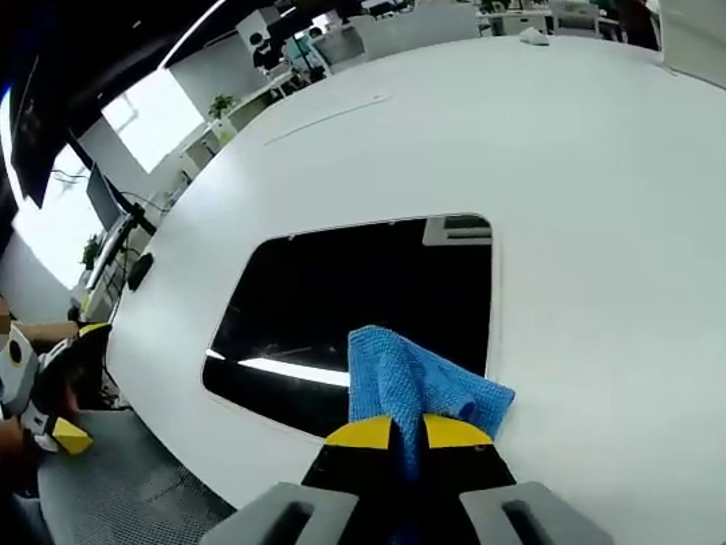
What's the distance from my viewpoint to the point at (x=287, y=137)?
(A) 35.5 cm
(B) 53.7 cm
(B)
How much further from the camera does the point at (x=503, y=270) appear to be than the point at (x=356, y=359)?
2.3 cm.
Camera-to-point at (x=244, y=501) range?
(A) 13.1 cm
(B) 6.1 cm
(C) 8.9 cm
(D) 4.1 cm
(A)
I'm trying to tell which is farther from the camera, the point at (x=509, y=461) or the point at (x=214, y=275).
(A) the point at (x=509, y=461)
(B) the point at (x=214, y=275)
(B)
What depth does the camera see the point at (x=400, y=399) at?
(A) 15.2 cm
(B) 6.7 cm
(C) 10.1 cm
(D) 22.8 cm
(C)
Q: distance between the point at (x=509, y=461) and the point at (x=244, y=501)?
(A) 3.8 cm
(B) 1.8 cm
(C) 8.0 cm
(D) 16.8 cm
(D)
